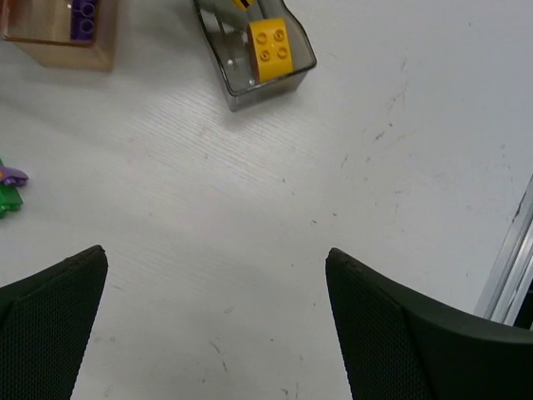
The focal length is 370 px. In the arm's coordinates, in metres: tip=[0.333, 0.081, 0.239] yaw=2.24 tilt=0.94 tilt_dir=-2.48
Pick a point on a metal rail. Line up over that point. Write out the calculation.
Metal rail: pixel (517, 264)
Going straight down, the gripper lands at: (219, 241)
Gap right in the image ≈ 0.319 m
Gap up in the image ≈ -0.023 m
Image right, in the arm's axes = (cos(yaw), sin(yaw)) = (cos(2.24), sin(2.24)) = (-0.620, 0.784)
Image up, in the arm's axes = (-sin(yaw), cos(yaw)) = (-0.784, -0.620)
Move = gap right × image right + gap up × image up = 0.319 × (-0.620, 0.784) + (-0.023) × (-0.784, -0.620) = (-0.180, 0.264) m
New position = tip + move = (0.333, 0.081) + (-0.180, 0.264) = (0.153, 0.345) m
Distance to move = √((-0.180)² + 0.264²) = 0.320 m
Lined up before the move (within 0.02 m)? 0.320 ≥ 0.02, so no
